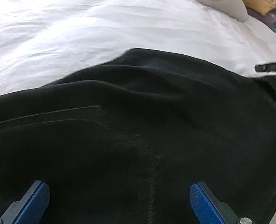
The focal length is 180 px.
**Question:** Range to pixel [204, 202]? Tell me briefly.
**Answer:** Looks like 91 millimeters.

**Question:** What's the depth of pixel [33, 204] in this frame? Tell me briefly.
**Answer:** The depth is 80 millimeters.

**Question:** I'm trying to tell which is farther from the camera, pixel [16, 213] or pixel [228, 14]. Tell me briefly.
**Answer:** Pixel [228, 14] is deeper.

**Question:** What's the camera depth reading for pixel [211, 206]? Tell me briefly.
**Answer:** Estimated at 85 millimeters.

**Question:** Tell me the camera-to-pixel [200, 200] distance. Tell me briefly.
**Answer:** Pixel [200, 200] sits about 98 millimeters away.

